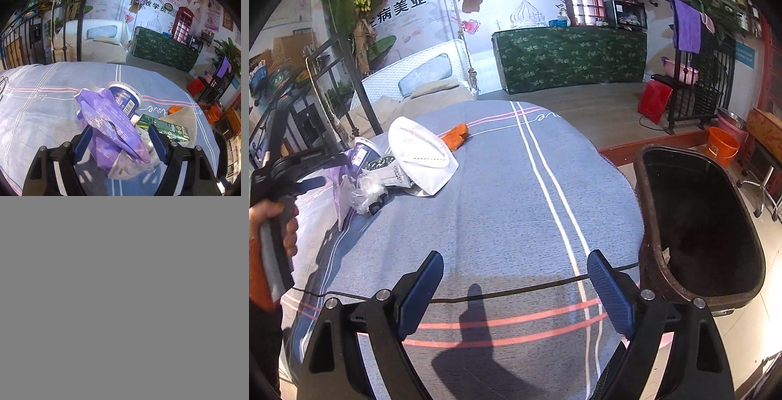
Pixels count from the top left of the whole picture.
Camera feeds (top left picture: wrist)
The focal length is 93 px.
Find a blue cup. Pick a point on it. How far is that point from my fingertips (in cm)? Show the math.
Where the fingertips would meet: at (121, 125), depth ≈ 13.1 cm
Blue cup: at (125, 99), depth ≈ 17.0 cm
Ahead = object depth - fingertip depth = 17.0 - 13.1 = 3.9 cm
Right of the fingertips ≈ 0.7 cm
Down from the fingertips ≈ -3.8 cm
Straight-line distance = sqrt(ahead^2 + right^2 + down^2) = sqrt(3.9^2 + 0.7^2 + (-3.8)^2) = 5.5 cm
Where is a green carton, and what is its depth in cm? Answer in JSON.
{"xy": [165, 128], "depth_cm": 15.4}
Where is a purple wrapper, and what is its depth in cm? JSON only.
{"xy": [111, 129], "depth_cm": 11.3}
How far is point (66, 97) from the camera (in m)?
0.23
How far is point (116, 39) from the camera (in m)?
1.26
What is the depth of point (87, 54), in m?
0.97
